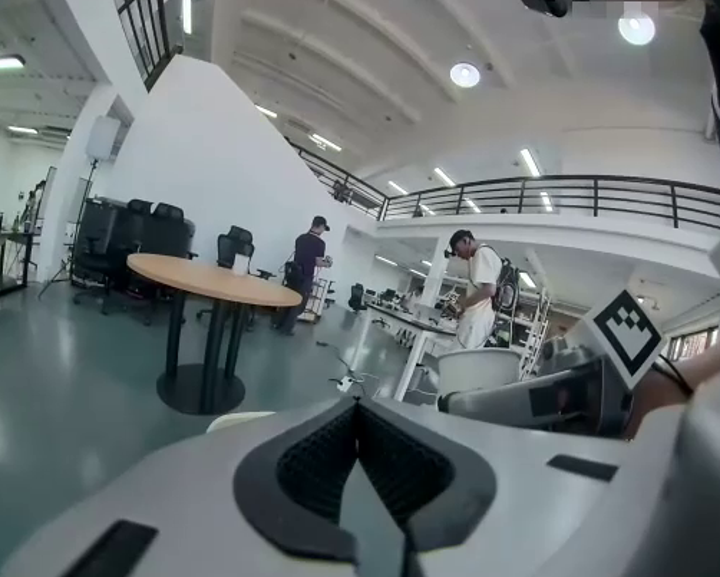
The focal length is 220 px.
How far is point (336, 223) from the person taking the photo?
3810mm

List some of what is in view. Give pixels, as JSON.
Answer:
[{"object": "round wooden table", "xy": [211, 283]}]

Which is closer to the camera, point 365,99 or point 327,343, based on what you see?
point 327,343

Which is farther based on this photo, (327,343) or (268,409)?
(327,343)

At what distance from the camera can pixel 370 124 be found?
5866 millimetres

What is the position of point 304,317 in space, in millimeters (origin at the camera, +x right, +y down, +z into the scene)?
(-908, 484, 3469)

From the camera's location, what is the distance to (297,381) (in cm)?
163.7

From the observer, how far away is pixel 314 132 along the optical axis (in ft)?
21.487

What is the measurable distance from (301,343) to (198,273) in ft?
5.709

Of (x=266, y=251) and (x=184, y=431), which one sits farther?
(x=266, y=251)

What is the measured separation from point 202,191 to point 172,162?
0.621 meters

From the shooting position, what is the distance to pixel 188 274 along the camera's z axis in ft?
2.689

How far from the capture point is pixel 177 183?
7.344 feet

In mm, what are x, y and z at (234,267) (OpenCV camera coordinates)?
(-800, -138, 1262)

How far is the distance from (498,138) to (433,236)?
3.029 m

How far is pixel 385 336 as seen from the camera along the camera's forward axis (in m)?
4.395

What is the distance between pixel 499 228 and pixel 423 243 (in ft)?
6.412

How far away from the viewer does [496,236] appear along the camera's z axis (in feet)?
10.678
